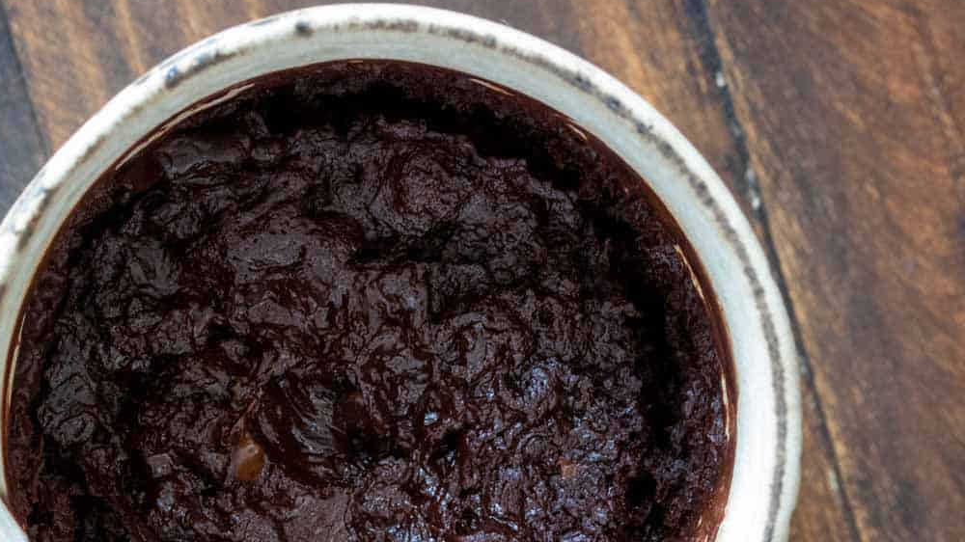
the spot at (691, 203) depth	0.18 metres
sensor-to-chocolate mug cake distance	0.23 metres
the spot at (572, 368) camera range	0.22 metres
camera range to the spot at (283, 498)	0.23 metres
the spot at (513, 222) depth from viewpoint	0.21 metres
